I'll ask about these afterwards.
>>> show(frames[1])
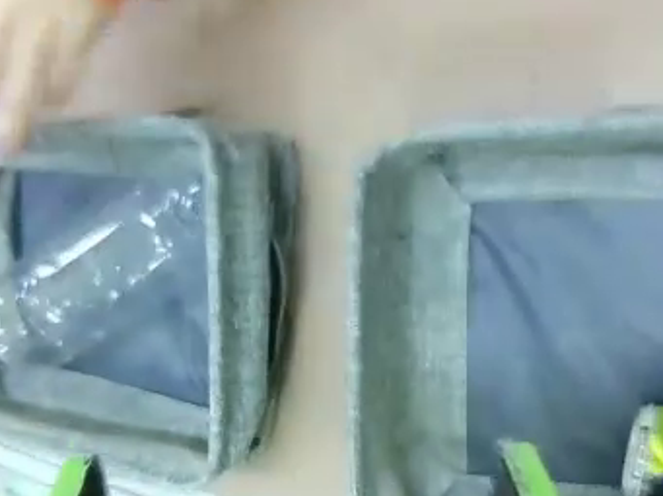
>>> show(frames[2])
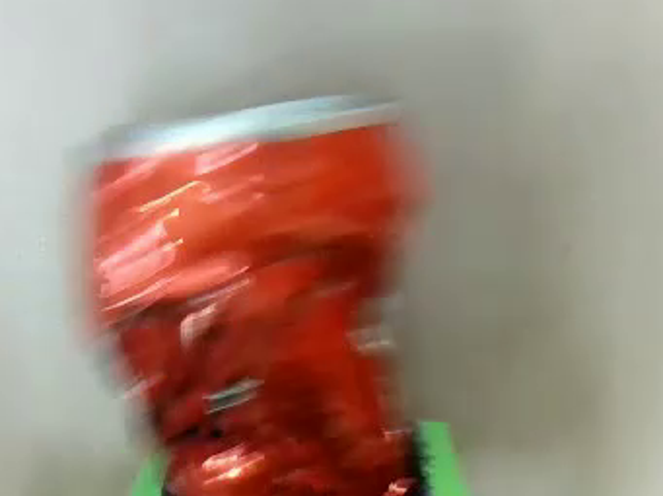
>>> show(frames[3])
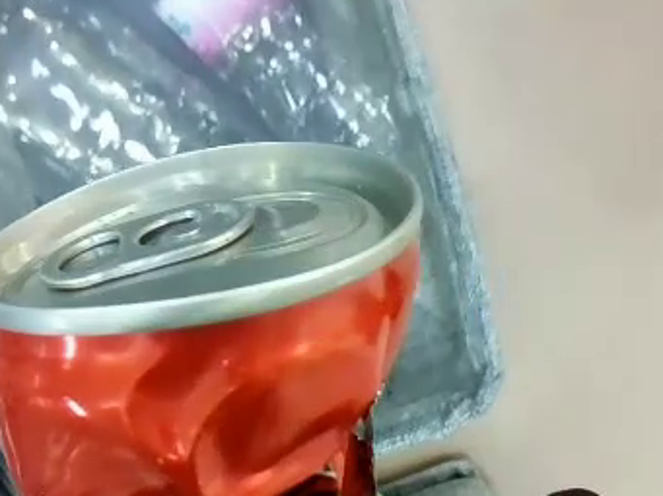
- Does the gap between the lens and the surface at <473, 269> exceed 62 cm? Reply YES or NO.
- NO
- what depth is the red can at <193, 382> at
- Its depth is about 8.0 cm.
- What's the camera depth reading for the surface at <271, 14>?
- The camera is 26.1 cm from the surface at <271, 14>.
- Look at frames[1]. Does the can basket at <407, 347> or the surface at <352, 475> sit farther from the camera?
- The can basket at <407, 347> is the farther one.
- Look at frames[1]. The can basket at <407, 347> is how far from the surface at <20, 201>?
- Just about 35.0 cm.
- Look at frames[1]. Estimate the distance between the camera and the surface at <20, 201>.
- Somewhere near 54.7 cm.
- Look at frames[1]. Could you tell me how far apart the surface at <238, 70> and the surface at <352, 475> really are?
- approx 27.8 cm
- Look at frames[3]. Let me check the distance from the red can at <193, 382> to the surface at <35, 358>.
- Somewhere around 2.0 cm.
